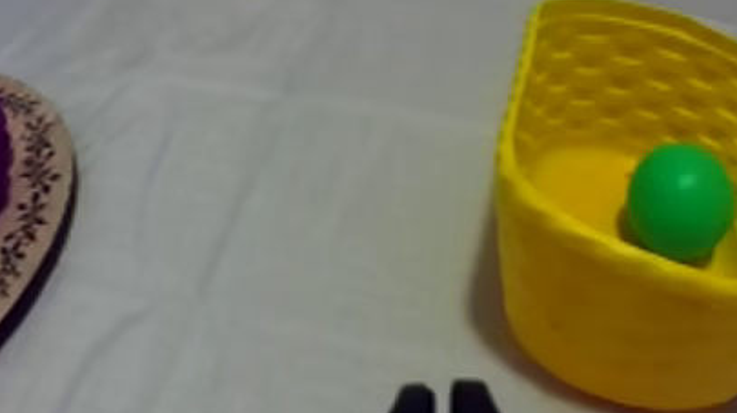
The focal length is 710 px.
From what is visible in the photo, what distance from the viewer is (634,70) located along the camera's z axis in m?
0.40

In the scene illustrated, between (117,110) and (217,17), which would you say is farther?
(217,17)

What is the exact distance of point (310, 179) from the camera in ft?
1.30

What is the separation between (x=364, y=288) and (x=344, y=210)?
0.06 meters

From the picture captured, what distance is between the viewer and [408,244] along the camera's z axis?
36.7cm

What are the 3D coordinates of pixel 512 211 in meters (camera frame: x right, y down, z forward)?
(0.053, 0.002, 0.258)

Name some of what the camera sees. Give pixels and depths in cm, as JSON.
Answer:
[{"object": "pear", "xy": [677, 202], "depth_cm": 32.6}, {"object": "basket", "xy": [639, 326], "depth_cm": 25.4}]

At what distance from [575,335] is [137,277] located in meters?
0.21

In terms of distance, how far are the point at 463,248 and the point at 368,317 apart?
7.0cm

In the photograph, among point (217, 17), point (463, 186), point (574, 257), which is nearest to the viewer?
point (574, 257)

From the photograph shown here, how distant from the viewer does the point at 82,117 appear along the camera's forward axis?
42.5 centimetres

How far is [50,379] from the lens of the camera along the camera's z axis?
28.8 cm

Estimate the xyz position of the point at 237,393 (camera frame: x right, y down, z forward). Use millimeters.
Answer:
(-58, 80, 294)

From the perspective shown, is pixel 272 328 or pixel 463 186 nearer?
pixel 272 328

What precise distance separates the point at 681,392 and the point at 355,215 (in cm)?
19.0

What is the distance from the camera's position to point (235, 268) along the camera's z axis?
1.134 ft

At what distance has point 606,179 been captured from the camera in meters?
0.41

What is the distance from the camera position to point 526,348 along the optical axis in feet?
1.02
